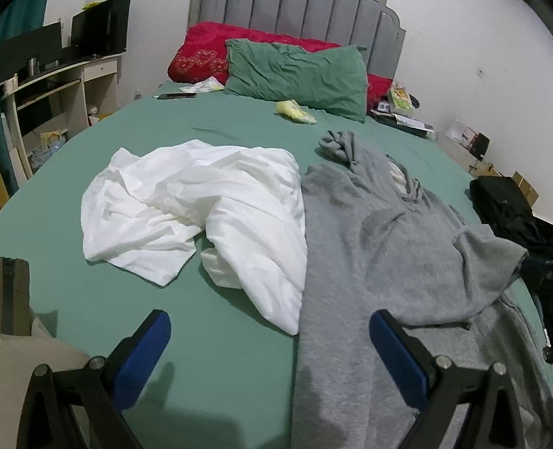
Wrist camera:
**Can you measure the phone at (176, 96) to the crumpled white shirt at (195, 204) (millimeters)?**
830 millimeters or so.

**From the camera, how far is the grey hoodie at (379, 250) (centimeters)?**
Around 31.6 centimeters.

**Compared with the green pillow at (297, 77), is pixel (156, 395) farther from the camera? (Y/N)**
N

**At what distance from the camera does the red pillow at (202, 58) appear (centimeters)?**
Depth: 94.4 centimeters.

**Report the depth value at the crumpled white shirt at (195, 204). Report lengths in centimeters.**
Its depth is about 24.9 centimeters.

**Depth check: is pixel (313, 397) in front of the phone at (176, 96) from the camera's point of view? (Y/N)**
Y

